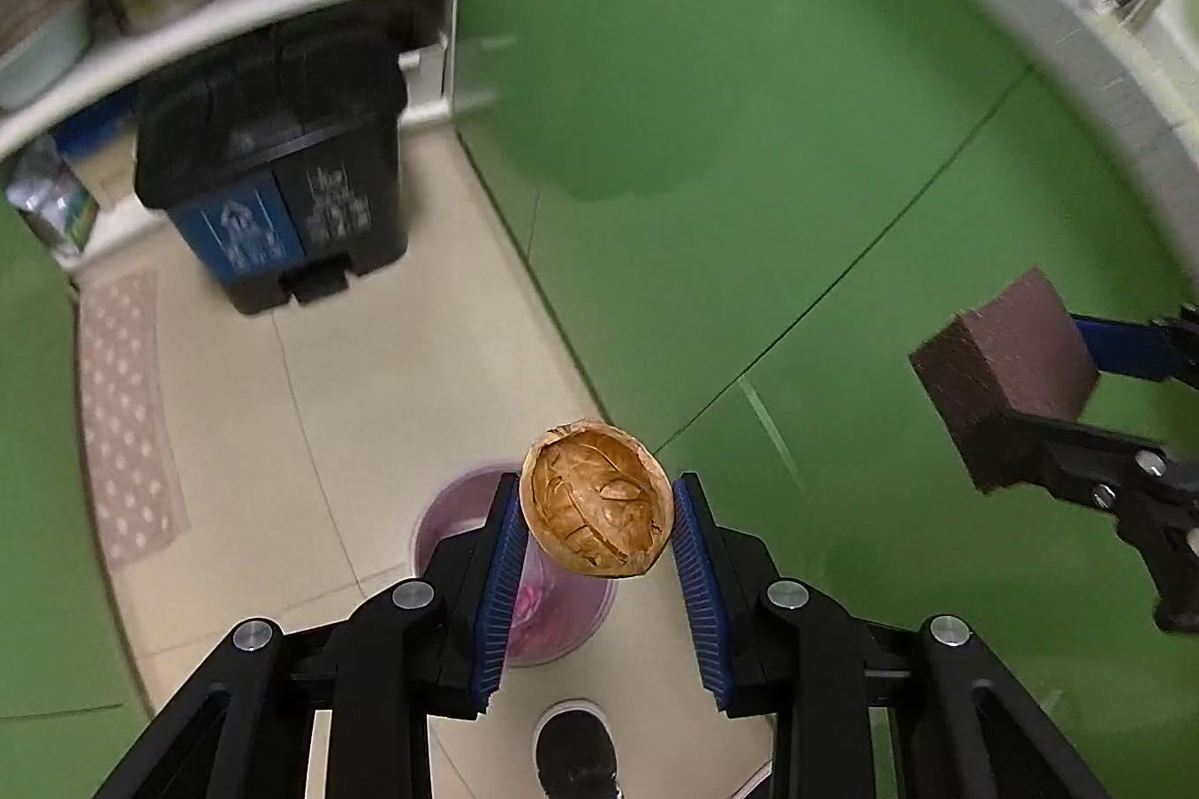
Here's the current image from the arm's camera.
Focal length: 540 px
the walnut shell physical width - 33 mm
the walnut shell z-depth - 118 mm
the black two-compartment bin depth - 549 mm
